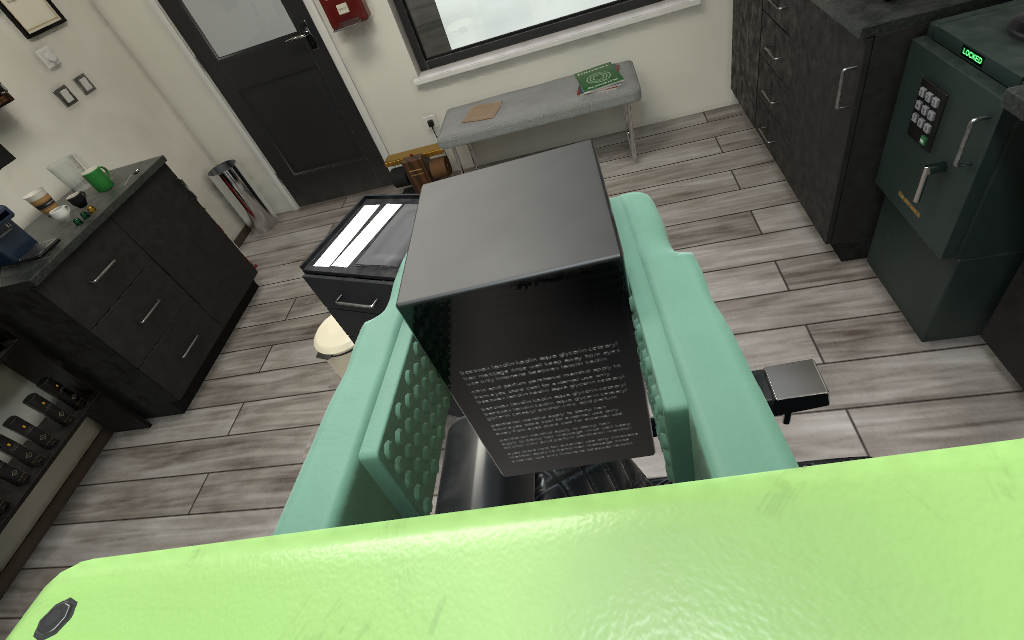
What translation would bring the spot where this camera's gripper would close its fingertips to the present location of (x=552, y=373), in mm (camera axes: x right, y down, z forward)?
(3, 36, -35)

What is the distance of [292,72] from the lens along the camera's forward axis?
2.98 meters

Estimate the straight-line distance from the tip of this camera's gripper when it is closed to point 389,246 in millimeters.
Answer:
1344

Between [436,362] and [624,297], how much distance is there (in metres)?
0.04

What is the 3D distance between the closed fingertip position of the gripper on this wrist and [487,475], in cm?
46.9

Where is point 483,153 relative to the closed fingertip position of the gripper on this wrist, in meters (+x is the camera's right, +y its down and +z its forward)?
(-0.193, -1.072, 3.149)

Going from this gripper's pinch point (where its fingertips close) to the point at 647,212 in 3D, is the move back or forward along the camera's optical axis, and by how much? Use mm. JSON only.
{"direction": "back", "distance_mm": 31}

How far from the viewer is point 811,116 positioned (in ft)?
6.06

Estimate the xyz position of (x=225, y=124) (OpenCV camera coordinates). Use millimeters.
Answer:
(-1856, -1266, 3238)

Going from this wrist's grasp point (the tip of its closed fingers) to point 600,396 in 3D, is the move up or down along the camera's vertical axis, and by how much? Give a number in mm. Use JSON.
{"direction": "down", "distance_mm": 42}

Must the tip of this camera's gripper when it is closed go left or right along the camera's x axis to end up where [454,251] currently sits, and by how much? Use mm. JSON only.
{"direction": "left", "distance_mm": 17}

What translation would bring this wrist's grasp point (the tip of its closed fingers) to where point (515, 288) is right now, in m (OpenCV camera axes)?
(-0.005, 0.019, -0.053)

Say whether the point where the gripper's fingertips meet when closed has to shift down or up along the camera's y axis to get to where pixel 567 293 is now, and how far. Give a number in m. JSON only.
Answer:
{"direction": "down", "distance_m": 0.020}

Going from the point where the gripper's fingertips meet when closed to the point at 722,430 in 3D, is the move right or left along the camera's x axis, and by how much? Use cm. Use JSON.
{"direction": "right", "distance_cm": 2.1}

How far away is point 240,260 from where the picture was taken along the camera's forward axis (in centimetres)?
286.8

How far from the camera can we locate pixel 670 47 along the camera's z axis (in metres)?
2.77

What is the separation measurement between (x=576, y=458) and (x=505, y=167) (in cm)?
7.8

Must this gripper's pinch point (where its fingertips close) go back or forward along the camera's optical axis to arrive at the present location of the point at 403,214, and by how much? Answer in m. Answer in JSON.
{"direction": "forward", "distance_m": 1.382}

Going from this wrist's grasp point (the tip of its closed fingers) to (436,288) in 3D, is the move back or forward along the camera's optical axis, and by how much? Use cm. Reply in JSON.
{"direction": "back", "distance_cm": 5.0}

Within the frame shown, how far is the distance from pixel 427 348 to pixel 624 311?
0.04 m
